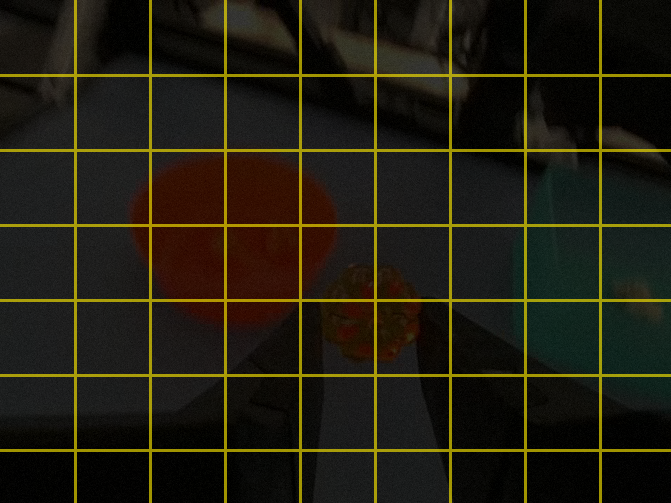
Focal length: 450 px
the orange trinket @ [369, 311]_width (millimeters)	21
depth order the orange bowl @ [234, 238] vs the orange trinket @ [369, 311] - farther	orange bowl
